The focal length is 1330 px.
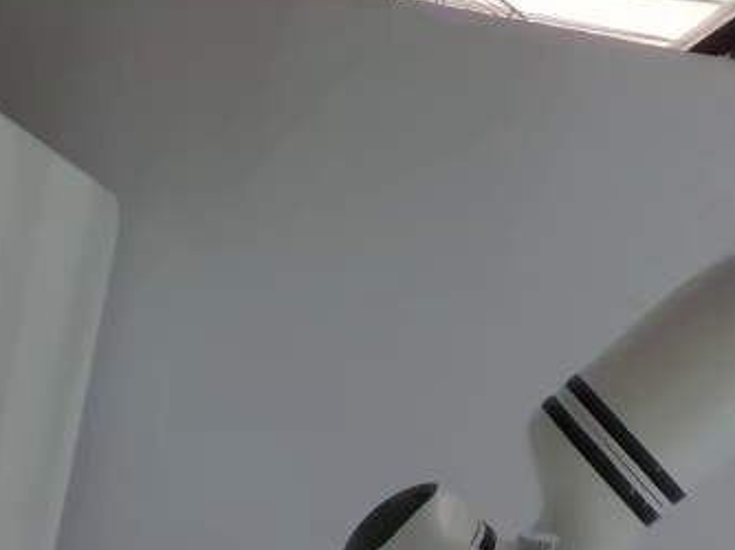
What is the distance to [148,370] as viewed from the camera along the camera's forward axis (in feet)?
2.475

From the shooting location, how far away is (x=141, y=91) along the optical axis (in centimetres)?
75.0

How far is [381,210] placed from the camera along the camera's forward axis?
75.9cm

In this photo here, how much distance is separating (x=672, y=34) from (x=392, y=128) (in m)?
4.844

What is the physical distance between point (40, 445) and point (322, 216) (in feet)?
0.709

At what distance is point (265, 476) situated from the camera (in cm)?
76.0

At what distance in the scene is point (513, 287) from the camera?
76.4cm

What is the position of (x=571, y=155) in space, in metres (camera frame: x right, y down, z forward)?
(0.116, -0.068, 0.763)

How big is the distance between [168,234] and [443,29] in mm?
194

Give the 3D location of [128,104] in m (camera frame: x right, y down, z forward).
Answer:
(-0.133, -0.095, 0.749)

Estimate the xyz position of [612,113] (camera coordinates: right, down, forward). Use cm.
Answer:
(13.9, -9.2, 76.3)

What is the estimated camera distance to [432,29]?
0.760 meters

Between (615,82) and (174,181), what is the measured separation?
0.838 ft

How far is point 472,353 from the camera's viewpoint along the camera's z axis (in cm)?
76.4

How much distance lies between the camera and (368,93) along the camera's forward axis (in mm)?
758

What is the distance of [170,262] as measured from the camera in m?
0.753

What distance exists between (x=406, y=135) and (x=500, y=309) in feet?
0.371

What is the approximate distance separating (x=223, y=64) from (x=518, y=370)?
24.2 cm
